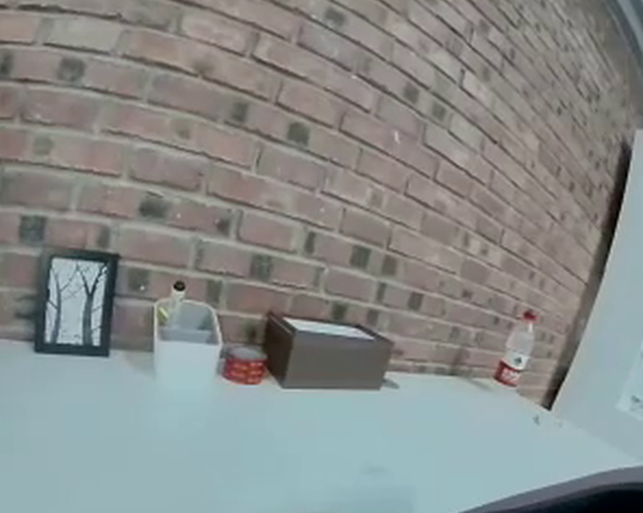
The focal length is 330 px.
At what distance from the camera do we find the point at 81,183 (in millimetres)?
432

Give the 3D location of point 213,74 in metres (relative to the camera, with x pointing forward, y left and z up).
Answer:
(0.500, 0.162, 0.285)

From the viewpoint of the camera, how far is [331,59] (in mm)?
579

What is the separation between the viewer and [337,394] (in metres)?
0.49

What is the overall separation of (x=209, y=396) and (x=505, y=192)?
33.04 inches

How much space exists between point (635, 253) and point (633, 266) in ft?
0.18

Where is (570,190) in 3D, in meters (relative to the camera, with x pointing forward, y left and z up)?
(0.980, -0.821, 0.275)

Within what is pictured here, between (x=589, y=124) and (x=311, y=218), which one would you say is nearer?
(x=311, y=218)

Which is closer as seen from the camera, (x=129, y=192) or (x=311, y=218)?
(x=129, y=192)

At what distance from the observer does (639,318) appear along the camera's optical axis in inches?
35.72

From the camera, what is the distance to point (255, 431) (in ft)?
1.09

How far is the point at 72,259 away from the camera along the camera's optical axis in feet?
1.38

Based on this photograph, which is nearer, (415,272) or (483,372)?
(415,272)

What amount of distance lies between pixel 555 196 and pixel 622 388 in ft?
2.45

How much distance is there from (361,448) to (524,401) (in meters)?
0.63

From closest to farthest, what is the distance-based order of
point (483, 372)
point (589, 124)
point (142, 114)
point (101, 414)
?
1. point (101, 414)
2. point (142, 114)
3. point (483, 372)
4. point (589, 124)

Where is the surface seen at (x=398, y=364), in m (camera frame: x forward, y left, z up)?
(0.727, -0.183, -0.247)

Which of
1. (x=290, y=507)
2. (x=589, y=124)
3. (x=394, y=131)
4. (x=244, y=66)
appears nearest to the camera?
(x=290, y=507)

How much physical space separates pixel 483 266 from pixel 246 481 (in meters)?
0.78

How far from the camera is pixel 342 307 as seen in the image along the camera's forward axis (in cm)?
64.3

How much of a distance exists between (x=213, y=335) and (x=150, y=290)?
129mm

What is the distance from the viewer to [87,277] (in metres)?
0.43

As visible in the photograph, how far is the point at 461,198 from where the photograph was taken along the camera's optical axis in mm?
750
